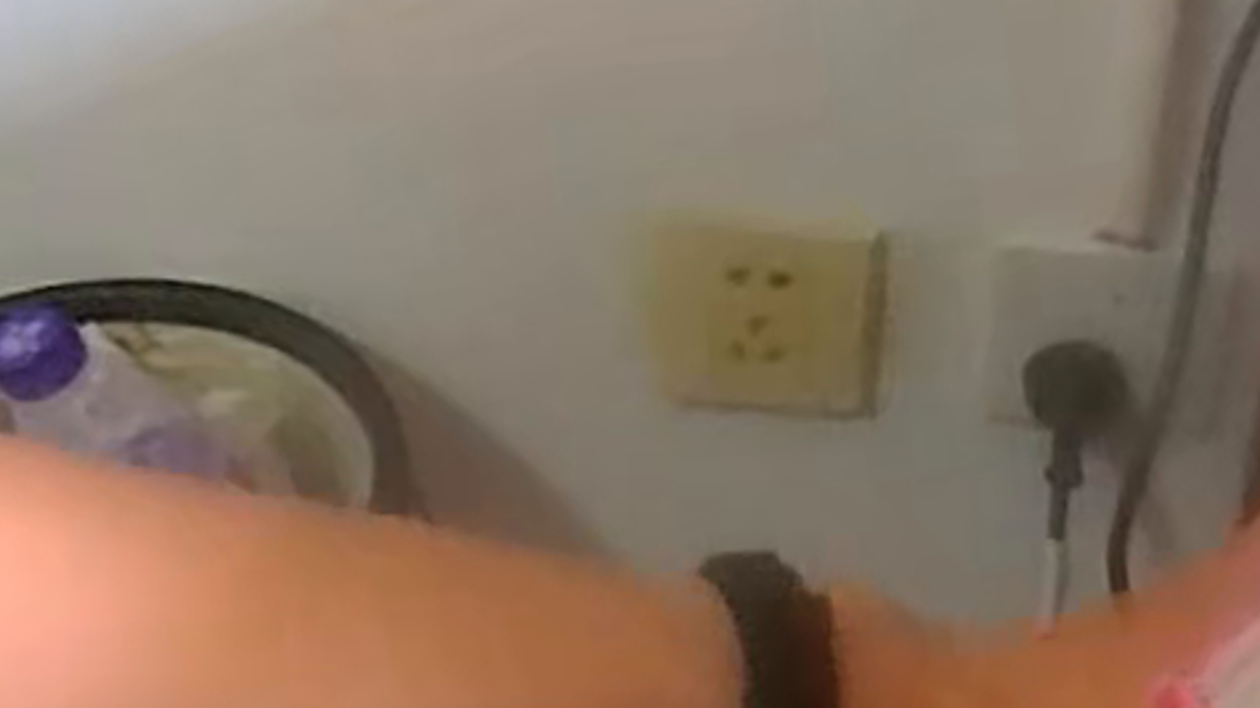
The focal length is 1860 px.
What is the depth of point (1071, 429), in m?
0.673
